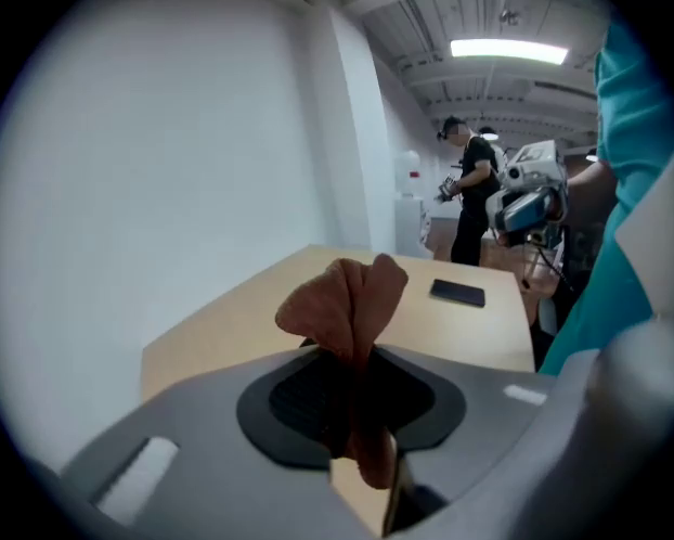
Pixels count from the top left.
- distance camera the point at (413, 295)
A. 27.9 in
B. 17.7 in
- B
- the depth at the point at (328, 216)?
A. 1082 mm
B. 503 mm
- A
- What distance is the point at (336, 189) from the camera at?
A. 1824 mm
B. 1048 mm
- B
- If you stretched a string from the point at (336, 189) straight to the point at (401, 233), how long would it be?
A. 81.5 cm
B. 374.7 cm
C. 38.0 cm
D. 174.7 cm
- A
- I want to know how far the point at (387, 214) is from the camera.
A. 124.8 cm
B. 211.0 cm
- A
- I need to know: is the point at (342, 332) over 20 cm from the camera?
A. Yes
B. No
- B
